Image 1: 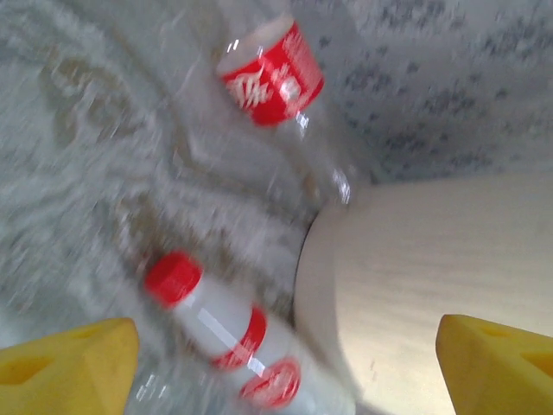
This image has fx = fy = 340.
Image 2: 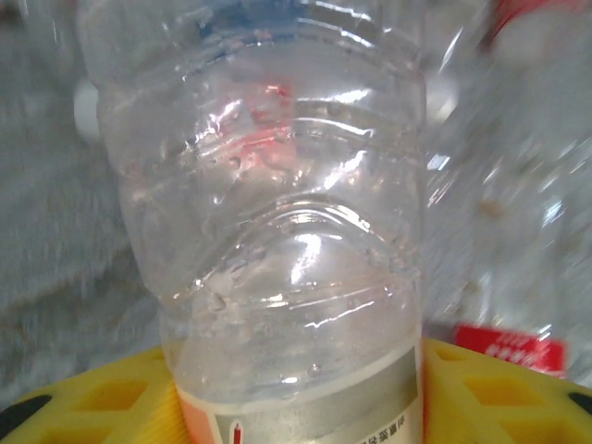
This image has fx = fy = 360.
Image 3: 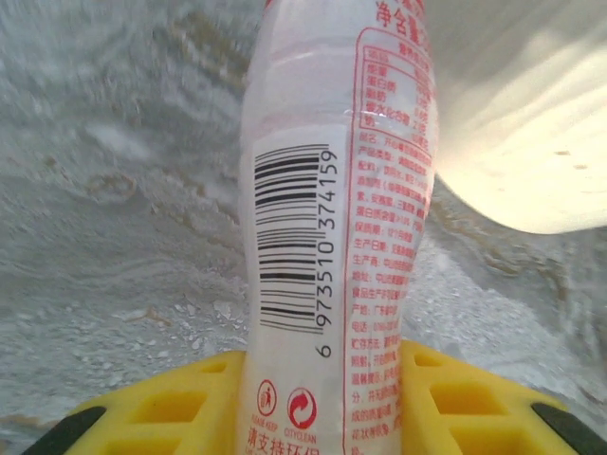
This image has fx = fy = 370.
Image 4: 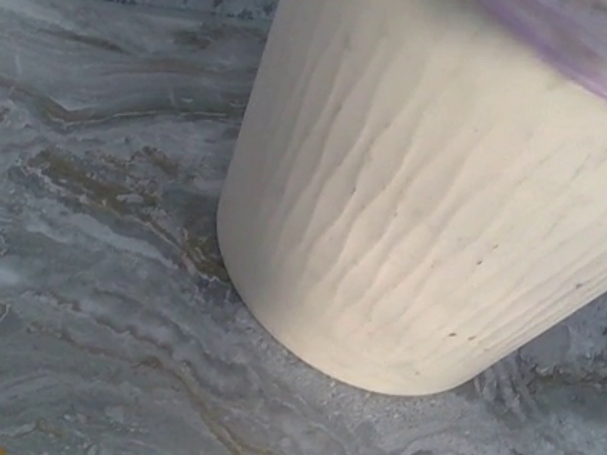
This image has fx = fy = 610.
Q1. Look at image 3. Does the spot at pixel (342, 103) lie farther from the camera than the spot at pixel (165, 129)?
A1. Nope.

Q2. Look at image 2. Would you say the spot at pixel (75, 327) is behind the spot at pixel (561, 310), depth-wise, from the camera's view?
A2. Nope.

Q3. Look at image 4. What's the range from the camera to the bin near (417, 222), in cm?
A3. 24.6cm, roughly.

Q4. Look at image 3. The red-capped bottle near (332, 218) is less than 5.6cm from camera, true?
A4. Nope.

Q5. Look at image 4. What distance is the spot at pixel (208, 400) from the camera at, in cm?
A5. It's about 31.4cm away.

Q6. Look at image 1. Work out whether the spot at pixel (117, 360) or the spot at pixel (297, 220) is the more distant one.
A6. The spot at pixel (297, 220) sits farther back.

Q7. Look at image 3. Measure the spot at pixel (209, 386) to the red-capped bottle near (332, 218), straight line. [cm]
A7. 3.9cm or so.

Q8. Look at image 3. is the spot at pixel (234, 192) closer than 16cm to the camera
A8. Nope.

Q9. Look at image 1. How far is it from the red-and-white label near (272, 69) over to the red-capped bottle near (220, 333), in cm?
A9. Best guess: 16.3cm.

